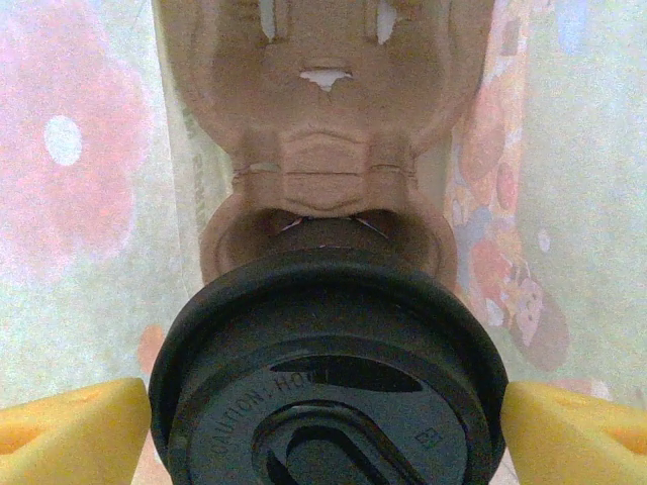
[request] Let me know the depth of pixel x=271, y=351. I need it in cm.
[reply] Around 7.9 centimeters.
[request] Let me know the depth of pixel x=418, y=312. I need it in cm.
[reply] Around 9.4 centimeters.
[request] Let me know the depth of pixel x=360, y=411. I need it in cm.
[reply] Around 8.3 centimeters.
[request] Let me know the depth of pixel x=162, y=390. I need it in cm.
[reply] Around 9.6 centimeters.
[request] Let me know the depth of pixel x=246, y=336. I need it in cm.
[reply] Around 8.4 centimeters.
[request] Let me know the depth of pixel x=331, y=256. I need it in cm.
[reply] Around 9.4 centimeters.
